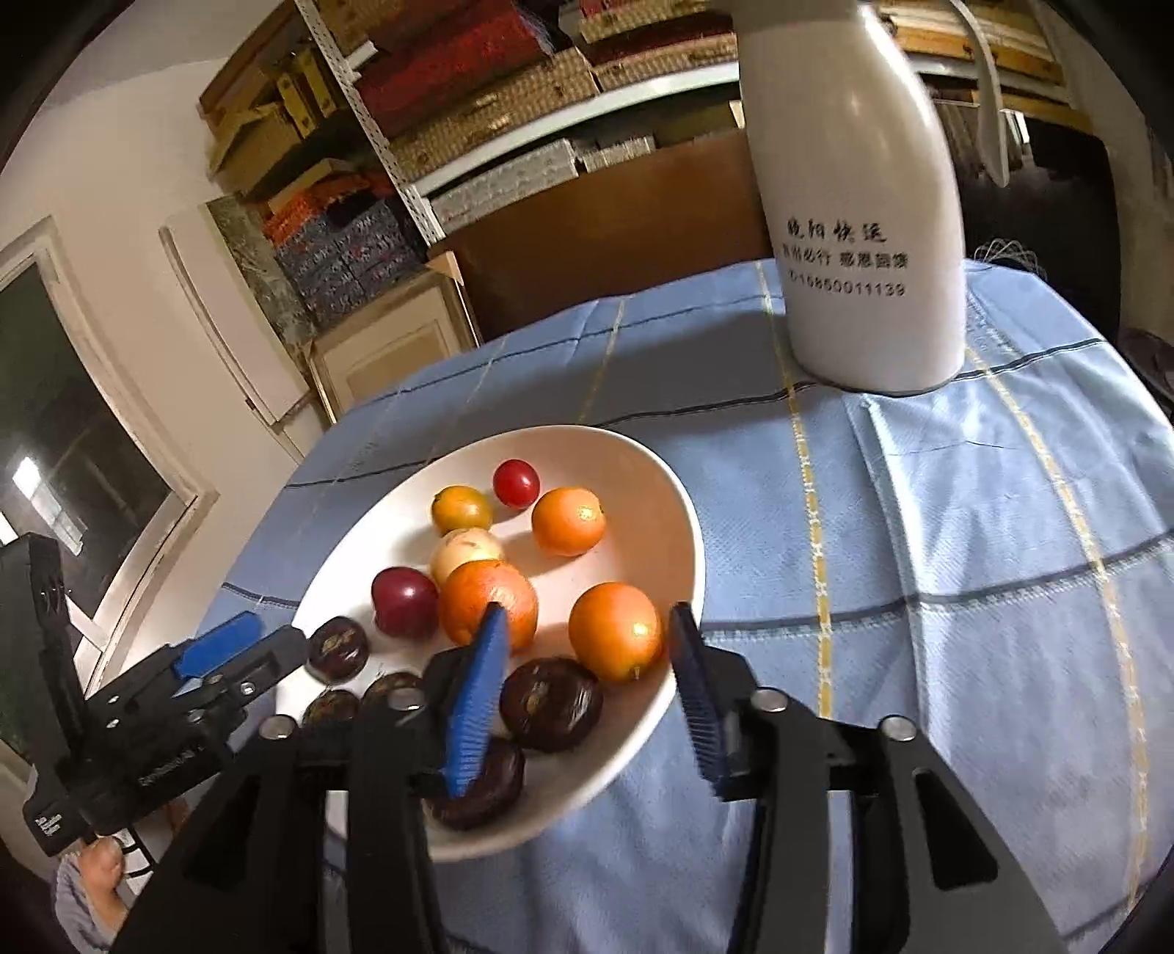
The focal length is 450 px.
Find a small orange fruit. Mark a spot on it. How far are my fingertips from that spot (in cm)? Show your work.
Where the fingertips would meet: pixel (594, 624), depth ≈ 12.9 cm
Small orange fruit: pixel (613, 627), depth ≈ 16.0 cm
Forward = object depth - fingertip depth = 16.0 - 12.9 = 3.1 cm
Right of the fingertips ≈ 0.7 cm
Down from the fingertips ≈ 1.0 cm
Distance = √(forward² + right² + down²) = √(3.1² + 0.7² + 1.0²) = 3.3 cm
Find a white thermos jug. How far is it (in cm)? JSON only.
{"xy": [850, 153], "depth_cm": 15.7}
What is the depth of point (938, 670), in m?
0.13
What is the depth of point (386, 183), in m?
1.02
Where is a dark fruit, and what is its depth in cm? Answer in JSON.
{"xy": [552, 700], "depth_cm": 15.8}
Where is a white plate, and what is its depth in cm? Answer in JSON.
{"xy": [650, 548], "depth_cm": 21.0}
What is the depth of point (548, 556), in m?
0.25
